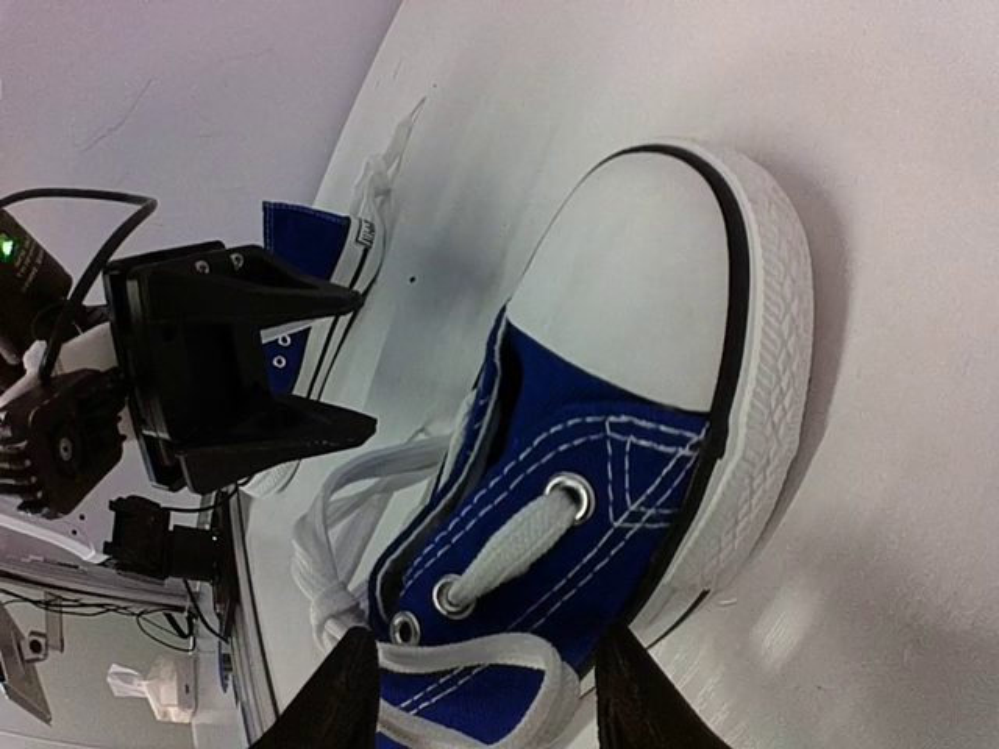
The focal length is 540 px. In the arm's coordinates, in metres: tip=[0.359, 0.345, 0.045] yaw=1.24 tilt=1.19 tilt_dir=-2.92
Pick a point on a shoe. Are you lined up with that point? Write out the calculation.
Shoe: pixel (612, 468)
Going straight down, the gripper lands at: (500, 644)
Offset right in the image ~ 0.028 m
Offset up in the image ~ 0.030 m
Image right, in the arm's axes = (cos(yaw), sin(yaw)) = (cos(1.24), sin(1.24)) = (0.325, 0.946)
Image up, in the arm's axes = (-sin(yaw), cos(yaw)) = (-0.946, 0.325)
Move = offset right * image right + offset up * image up = 0.028 * (0.325, 0.946) + 0.030 * (-0.946, 0.325) = (-0.019, 0.036) m
Target = tip + move = (0.359, 0.345) + (-0.019, 0.036) = (0.340, 0.381) m
Length of the move = sqrt((-0.019)**2 + 0.036**2) = 0.041 m
Lined up (within 0.02 m)? 0.041 >= 0.02, so no
